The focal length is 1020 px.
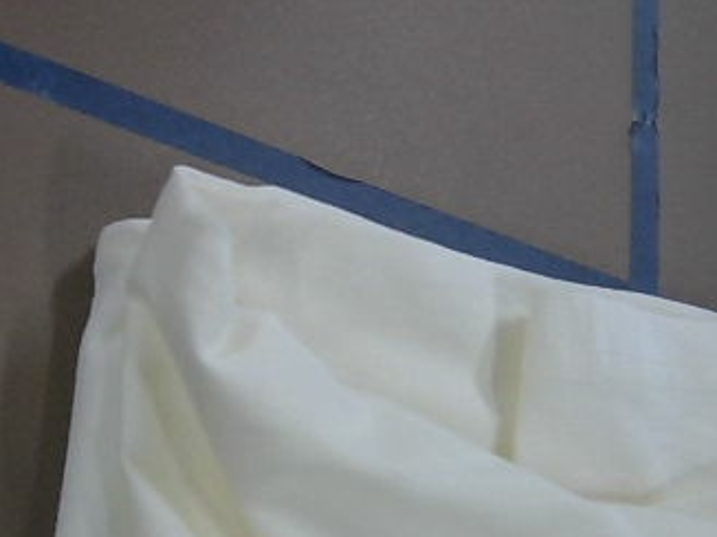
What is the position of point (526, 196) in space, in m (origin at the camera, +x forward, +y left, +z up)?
(0.280, -0.044, 0.018)

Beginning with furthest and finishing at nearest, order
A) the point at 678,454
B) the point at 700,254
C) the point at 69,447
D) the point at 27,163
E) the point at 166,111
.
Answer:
the point at 700,254
the point at 678,454
the point at 166,111
the point at 27,163
the point at 69,447

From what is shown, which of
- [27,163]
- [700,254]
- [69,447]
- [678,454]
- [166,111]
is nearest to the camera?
[69,447]

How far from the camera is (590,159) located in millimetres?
297

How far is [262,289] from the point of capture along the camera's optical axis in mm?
222

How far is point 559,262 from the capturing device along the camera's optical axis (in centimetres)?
27.6

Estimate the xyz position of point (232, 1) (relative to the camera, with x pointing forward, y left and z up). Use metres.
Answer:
(0.258, 0.031, 0.066)

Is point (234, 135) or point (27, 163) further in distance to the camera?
point (234, 135)

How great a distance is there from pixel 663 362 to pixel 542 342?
3.7cm

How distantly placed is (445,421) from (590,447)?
0.040 metres

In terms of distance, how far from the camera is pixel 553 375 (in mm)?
252

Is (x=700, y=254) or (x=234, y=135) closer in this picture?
(x=234, y=135)

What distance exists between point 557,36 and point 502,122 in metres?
0.040

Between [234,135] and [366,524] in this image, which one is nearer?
[366,524]

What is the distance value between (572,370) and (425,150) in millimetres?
67

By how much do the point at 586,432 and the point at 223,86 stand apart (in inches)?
4.72

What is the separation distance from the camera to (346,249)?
0.770ft

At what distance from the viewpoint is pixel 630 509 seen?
24.3cm

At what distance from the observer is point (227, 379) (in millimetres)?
194

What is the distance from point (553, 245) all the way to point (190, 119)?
0.102m

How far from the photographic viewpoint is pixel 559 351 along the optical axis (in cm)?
25.5

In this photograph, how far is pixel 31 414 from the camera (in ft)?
0.646

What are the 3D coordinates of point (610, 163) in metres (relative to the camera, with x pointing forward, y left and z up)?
(0.301, -0.070, 0.029)
